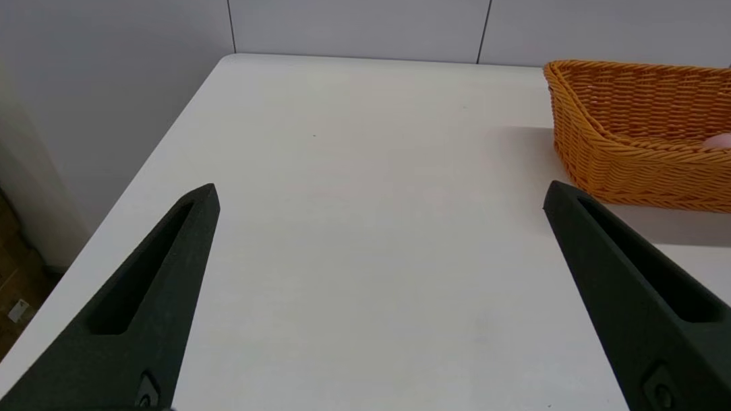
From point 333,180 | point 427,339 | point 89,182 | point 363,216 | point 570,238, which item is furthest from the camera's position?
point 89,182

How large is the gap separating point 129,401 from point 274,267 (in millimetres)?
305

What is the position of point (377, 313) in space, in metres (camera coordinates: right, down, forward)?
(0.009, 0.084, 0.335)

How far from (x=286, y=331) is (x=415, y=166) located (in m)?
0.253

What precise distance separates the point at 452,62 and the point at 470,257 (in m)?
0.458

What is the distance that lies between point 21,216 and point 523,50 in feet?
4.023

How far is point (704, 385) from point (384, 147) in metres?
0.467

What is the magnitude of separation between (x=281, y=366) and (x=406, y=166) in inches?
10.76

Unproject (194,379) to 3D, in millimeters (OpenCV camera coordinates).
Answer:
(-114, 116, 283)

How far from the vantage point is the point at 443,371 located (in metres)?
0.300

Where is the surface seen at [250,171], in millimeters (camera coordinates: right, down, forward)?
(-125, -37, 469)

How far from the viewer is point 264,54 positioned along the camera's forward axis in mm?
727

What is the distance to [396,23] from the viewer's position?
70.3 centimetres

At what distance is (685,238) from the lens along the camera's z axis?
42.9 cm

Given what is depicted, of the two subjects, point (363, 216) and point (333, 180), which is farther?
point (333, 180)

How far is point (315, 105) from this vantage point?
59.5 centimetres

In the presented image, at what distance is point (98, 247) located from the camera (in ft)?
1.203

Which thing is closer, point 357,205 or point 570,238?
point 570,238

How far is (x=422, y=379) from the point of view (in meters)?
0.294

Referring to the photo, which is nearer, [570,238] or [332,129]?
[570,238]

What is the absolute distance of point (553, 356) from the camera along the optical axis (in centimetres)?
31.5

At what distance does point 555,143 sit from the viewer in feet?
1.773

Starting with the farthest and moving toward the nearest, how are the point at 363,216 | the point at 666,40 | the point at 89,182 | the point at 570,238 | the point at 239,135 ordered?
the point at 89,182
the point at 666,40
the point at 239,135
the point at 363,216
the point at 570,238
